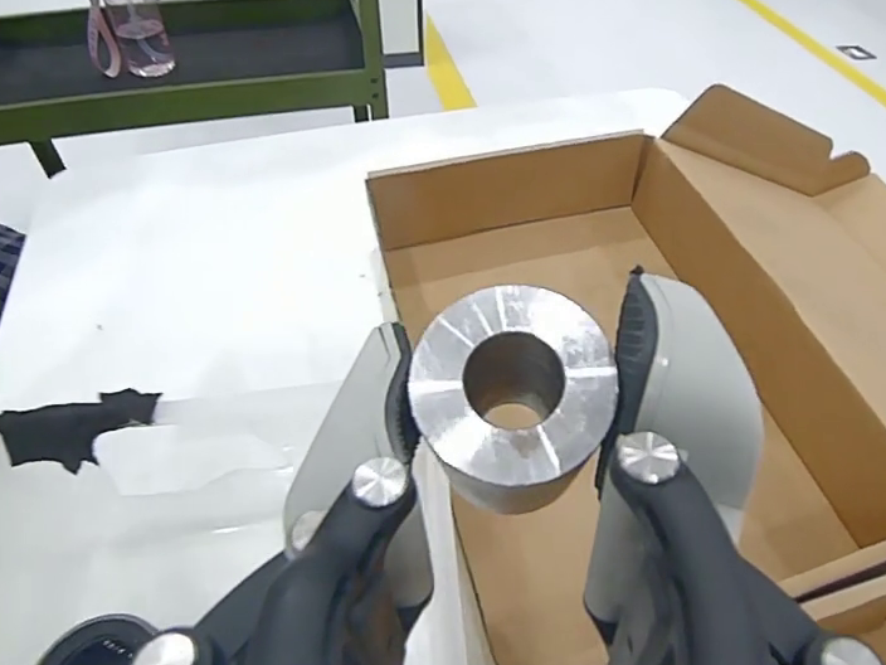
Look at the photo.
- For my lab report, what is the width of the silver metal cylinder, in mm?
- 37 mm
